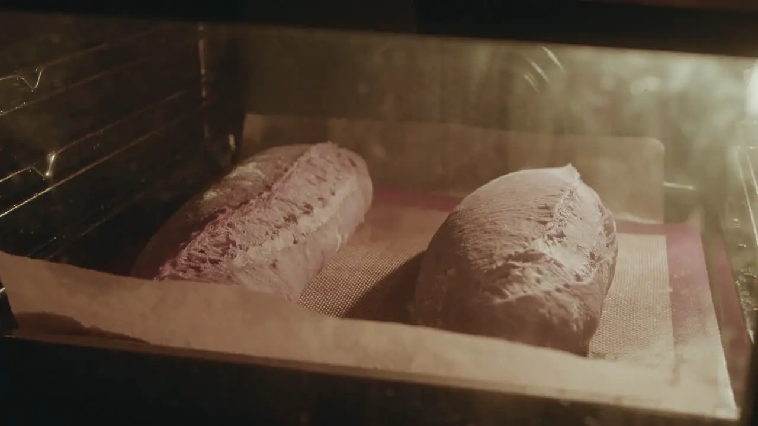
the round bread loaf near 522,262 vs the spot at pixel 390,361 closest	The spot at pixel 390,361.
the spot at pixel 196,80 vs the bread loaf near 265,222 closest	The bread loaf near 265,222.
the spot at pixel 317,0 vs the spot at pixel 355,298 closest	The spot at pixel 317,0.
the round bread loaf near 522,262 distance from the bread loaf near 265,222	174 millimeters.
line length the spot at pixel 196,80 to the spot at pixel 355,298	235 millimeters.
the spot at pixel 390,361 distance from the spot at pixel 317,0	179 millimeters.
